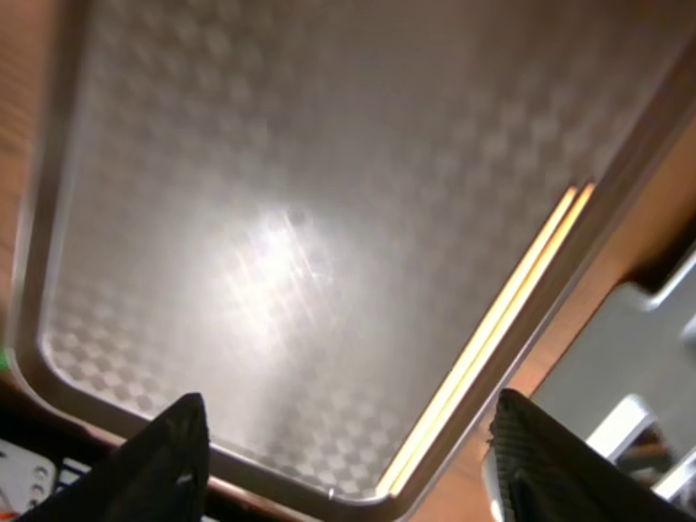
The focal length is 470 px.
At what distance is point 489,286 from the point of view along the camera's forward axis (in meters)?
0.266

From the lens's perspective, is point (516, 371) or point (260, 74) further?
point (516, 371)

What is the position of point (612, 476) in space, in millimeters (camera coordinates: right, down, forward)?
(37, 30, 65)

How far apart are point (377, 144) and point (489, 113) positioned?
0.058 m

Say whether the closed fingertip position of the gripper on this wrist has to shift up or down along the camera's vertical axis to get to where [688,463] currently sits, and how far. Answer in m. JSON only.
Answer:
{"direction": "down", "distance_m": 0.045}

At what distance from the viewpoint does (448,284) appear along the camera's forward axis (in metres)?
0.269

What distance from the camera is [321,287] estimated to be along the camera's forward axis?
0.282m

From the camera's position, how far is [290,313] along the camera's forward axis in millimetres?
291

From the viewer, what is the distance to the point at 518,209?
0.248 m

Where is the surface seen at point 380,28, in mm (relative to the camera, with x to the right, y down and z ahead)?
(16, -112, 225)

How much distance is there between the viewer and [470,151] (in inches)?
9.48

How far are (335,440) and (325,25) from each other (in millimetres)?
256

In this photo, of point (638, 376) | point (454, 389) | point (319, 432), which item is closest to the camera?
point (638, 376)

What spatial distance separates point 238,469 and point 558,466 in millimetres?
316

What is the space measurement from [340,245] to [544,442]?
19.9 cm

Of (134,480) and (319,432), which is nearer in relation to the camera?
(134,480)

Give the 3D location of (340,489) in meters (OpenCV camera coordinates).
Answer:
(-0.006, 0.166, 0.341)

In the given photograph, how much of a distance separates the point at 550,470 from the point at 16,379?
1.257ft

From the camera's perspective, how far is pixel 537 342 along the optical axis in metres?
0.277

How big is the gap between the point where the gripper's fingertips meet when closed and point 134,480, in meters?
0.042

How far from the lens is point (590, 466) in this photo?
0.067 meters

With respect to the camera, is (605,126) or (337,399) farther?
(337,399)

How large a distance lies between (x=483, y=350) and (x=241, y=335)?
15.0 cm

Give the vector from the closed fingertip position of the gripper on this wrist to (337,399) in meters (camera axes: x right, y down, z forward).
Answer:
(-0.008, 0.057, 0.215)

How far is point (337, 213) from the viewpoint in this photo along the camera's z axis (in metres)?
0.263

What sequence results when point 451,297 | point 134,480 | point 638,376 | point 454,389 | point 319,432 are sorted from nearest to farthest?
point 134,480, point 638,376, point 451,297, point 454,389, point 319,432

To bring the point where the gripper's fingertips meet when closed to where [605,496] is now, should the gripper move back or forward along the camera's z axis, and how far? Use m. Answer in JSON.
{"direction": "back", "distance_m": 0.034}
